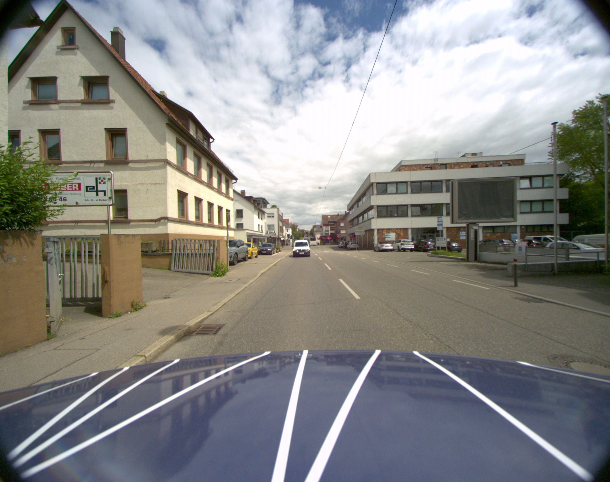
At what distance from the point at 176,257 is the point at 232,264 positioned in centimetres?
308

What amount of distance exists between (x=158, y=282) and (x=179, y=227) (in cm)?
431

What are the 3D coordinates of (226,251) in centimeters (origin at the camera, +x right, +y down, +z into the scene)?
(-384, 38, 1033)

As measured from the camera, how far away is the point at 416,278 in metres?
9.55

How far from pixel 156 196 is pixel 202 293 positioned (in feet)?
21.9

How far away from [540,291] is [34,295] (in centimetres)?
1157

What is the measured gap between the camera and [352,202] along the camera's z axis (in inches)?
2193

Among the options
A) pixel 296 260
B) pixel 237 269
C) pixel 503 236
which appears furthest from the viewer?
pixel 503 236

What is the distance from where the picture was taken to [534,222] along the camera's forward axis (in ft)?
103

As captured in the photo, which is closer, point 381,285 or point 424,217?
point 381,285

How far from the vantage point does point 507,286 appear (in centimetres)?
738

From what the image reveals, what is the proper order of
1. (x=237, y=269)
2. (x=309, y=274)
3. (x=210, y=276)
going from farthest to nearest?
(x=237, y=269) > (x=309, y=274) > (x=210, y=276)

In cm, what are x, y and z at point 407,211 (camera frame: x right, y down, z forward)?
(1586, -505, 3360)

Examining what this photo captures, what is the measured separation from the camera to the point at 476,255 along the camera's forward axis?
541 inches

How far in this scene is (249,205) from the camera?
41.8m

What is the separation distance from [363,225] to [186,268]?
35028mm

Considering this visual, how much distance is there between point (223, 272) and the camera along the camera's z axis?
9.43 meters

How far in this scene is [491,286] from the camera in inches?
294

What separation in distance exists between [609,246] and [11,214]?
15526mm

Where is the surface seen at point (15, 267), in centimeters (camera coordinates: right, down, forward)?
(-385, 32, 283)

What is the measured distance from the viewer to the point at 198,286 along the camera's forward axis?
27.1ft

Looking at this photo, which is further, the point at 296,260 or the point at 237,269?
the point at 296,260

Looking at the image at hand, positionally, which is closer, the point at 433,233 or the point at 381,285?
the point at 381,285
